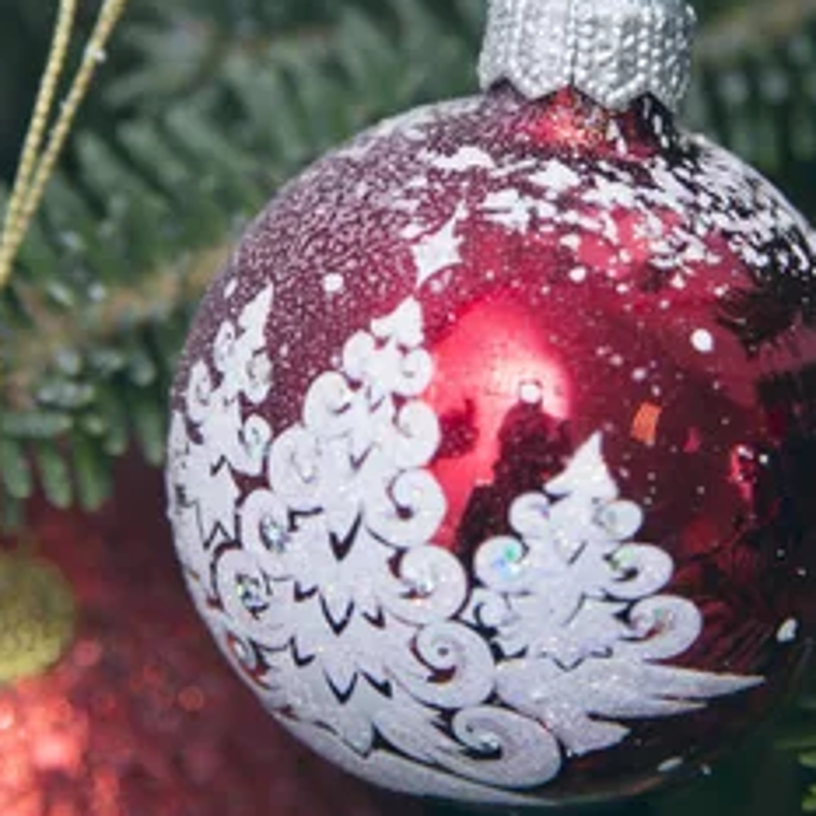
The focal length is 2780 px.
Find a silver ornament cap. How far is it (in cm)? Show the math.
Location: (590, 40)
Endpoints: (488, 29), (691, 50)
Size in pixels = sqrt((691 - 488)^2 + (50 - 29)^2) = 204 px
Real size: about 2.0 cm
Distance = focal length * real size / size in pixels = 2780 * 2.0 / 204 = 27.3 cm
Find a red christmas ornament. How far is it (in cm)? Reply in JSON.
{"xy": [527, 429], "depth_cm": 26.0}
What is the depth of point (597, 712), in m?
0.266
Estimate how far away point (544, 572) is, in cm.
26.1
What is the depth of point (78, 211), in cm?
30.4
